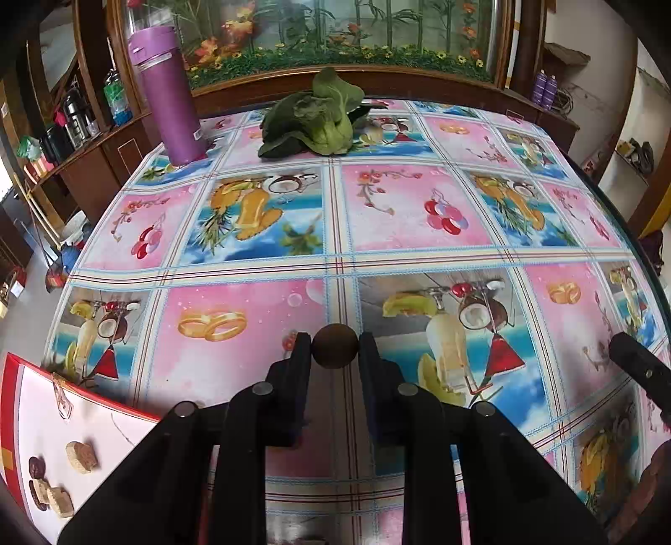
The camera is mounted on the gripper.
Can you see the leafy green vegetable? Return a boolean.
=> true
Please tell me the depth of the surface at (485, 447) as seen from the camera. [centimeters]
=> 5
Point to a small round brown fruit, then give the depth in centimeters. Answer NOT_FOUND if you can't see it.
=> (334, 346), 12 cm
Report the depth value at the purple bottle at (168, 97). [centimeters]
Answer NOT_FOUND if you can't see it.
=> 22
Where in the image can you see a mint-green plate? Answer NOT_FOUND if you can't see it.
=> NOT_FOUND
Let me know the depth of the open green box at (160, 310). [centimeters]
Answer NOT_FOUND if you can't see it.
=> NOT_FOUND
